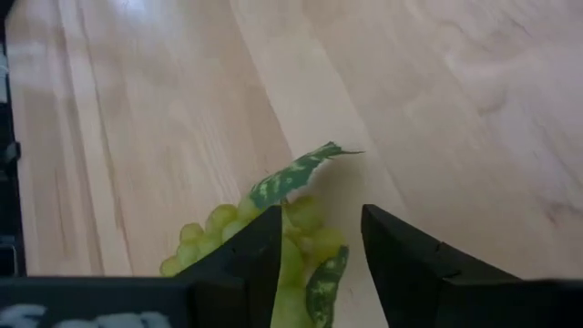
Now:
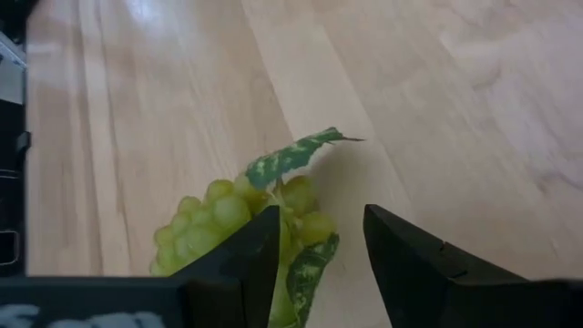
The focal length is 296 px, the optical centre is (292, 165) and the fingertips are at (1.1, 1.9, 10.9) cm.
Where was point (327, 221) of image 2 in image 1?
[335, 235]
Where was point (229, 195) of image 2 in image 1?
[234, 220]
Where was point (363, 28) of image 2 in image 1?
[362, 44]
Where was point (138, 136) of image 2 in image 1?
[132, 146]
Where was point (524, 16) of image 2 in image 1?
[531, 39]
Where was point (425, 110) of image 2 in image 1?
[427, 131]
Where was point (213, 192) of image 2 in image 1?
[218, 218]
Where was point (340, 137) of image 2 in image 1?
[338, 151]
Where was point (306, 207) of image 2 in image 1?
[314, 225]
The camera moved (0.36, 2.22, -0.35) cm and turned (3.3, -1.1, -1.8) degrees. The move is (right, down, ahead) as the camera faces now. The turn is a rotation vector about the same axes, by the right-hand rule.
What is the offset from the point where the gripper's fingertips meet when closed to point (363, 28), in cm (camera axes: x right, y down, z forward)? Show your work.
Same point in image 1: (362, 44)
Lens distortion: small
Corrected for the turn = (362, 44) rotated by (-3.3, 1.1, 1.8) degrees = (370, 65)
Parallax in y = 65 - 28 = 37 px
Pixels from centre = 65 - 165 = -100 px
Depth = (focal length * move down - pixels from centre * move ahead) / parallax = (296 * 2.22 - (-100) * (-0.35)) / 37 = (657.12 - 35) / 37 = 622.12 / 37 = 16.8 cm
Right of the camera = (x - centre x) * depth / focal length = (363 - 292) * 16.8 / 296 = 4.0 cm
Down from the camera = (y - centre y) * depth / focal length = (28 - 165) * 16.8 / 296 = -7.8 cm
Offset = (right, down, depth) - fingertips = (4.0, -7.8, 16.8) - (1.1, 1.9, 10.9) = (2.9, -9.7, 5.9) cm
Is that point where the fingertips would close? no
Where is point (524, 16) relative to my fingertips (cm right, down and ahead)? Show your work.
Same point in image 1: (531, 39)
Lens distortion: small
Corrected for the turn = (531, 39) rotated by (-3.3, 1.1, 1.8) degrees = (539, 64)
Parallax in y = 64 - 16 = 48 px
Pixels from centre = 64 - 165 = -101 px
Depth = (focal length * move down - pixels from centre * move ahead) / parallax = (296 * 2.22 - (-101) * (-0.35)) / 48 = (657.12 - 35.35) / 48 = 621.77 / 48 = 13.0 cm
Right of the camera = (x - centre x) * depth / focal length = (524 - 292) * 13.0 / 296 = 10.2 cm
Down from the camera = (y - centre y) * depth / focal length = (16 - 165) * 13.0 / 296 = -6.5 cm
Offset = (right, down, depth) - fingertips = (10.2, -6.5, 13.0) - (1.1, 1.9, 10.9) = (9.1, -8.4, 2.1) cm
Is that point where the fingertips would close? no
